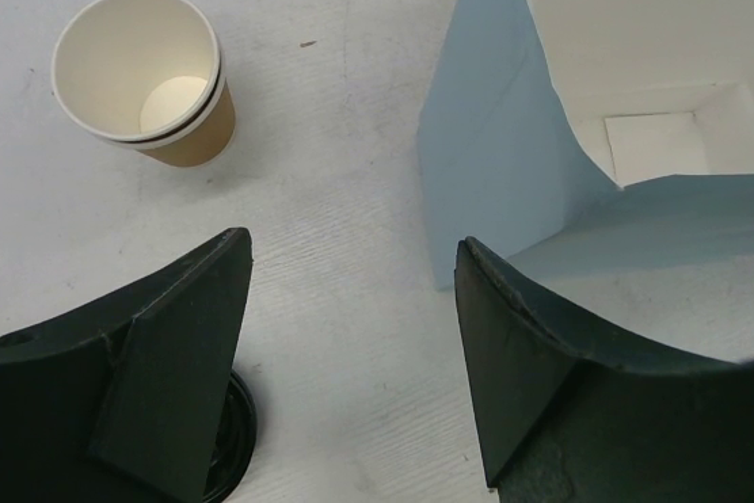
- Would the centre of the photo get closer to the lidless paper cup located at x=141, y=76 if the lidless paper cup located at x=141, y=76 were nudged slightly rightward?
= yes
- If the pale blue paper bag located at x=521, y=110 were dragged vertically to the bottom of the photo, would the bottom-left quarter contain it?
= no
